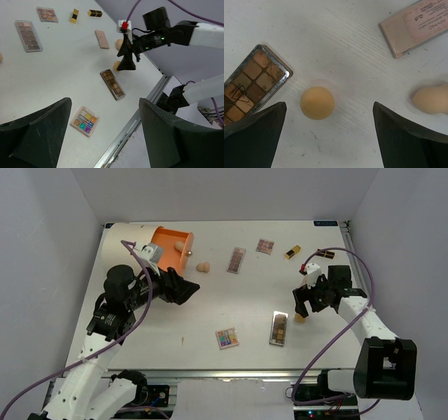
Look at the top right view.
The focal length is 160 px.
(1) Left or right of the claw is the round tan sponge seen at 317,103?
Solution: Left.
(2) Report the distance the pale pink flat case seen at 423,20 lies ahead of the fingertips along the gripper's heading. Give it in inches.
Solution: 3.5 in.
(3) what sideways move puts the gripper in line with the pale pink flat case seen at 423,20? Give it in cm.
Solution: 10.4 cm to the right.
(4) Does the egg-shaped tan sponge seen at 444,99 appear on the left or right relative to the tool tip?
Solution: Right.
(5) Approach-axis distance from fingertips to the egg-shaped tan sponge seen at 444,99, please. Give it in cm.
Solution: 2.0 cm.
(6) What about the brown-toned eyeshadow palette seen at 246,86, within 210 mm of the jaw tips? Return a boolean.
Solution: True
